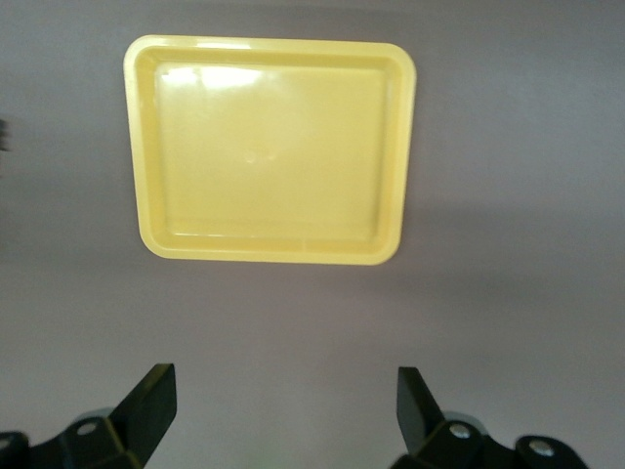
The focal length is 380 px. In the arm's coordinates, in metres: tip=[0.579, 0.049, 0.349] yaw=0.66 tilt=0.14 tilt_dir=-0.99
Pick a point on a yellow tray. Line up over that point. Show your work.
Yellow tray: pixel (270, 142)
Going straight down, the gripper lands at: (306, 214)
Gap right in the image: about -0.045 m
Gap up in the image: about 0.094 m
Image right, in the arm's axes = (cos(yaw), sin(yaw)) = (cos(0.66), sin(0.66)) = (0.790, 0.613)
Image up, in the arm's axes = (-sin(yaw), cos(yaw)) = (-0.613, 0.790)
Move = gap right * image right + gap up * image up = -0.045 * (0.790, 0.613) + 0.094 * (-0.613, 0.790) = (-0.093, 0.047) m
Target = tip + move = (0.579, 0.049) + (-0.093, 0.047) = (0.486, 0.096) m
Length of the move = sqrt((-0.093)^2 + 0.047^2) = 0.104 m
Lined up already (within 0.02 m)? 0.104 >= 0.02, so no
